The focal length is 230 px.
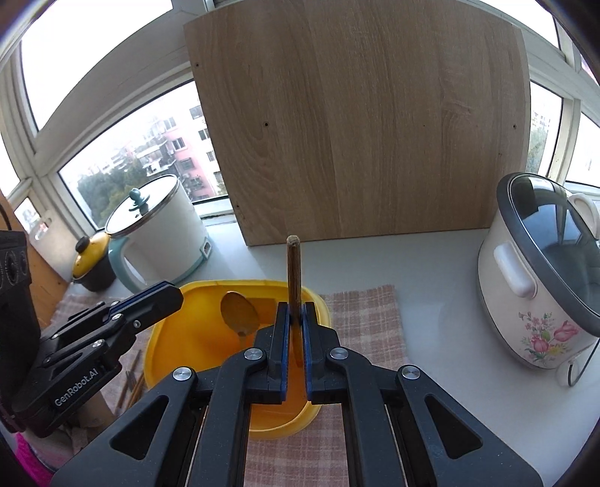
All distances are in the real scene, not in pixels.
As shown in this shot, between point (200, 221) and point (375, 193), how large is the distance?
0.317m

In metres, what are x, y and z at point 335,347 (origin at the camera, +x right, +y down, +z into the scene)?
(0.016, 0.040, 0.088)

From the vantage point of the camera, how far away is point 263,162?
31.8 centimetres

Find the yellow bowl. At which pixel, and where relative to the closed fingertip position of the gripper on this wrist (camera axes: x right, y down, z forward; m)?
(194, 337), offset (-0.102, 0.051, 0.072)

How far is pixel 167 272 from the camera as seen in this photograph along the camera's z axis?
0.357 meters

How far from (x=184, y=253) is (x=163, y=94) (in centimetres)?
32.7

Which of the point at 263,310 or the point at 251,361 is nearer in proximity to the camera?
the point at 251,361

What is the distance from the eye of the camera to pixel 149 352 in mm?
149

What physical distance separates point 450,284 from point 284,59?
1.274 feet

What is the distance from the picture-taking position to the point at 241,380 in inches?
2.51

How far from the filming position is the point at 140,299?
12.1 cm

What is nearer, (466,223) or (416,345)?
(416,345)

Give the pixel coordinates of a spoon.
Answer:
(240, 314)

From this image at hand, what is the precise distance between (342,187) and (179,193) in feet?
0.872

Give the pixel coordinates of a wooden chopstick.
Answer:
(293, 270)

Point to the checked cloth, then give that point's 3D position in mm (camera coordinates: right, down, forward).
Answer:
(368,318), at (93, 90, 277)

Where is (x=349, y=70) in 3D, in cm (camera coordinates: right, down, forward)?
(6.8, -22.7, 22.3)

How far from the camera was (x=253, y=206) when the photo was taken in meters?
0.367

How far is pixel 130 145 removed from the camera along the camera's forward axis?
0.407 meters

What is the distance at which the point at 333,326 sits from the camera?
0.283 metres

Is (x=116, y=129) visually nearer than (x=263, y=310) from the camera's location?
No
